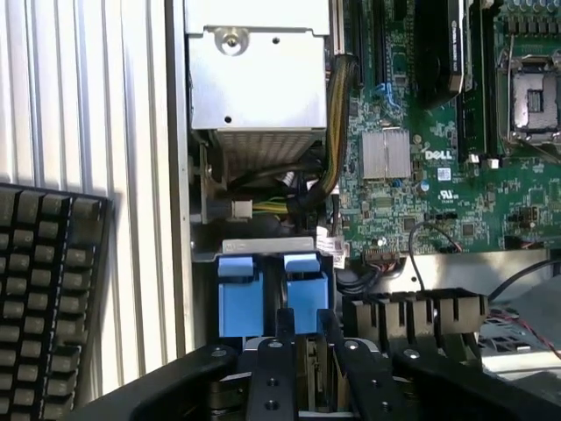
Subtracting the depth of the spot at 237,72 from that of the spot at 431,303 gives 9 centimetres.
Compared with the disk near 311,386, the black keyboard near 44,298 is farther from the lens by 10 centimetres.
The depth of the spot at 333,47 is 30 centimetres.
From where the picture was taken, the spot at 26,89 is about 31 centimetres away.
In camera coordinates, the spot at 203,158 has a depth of 18 centimetres.
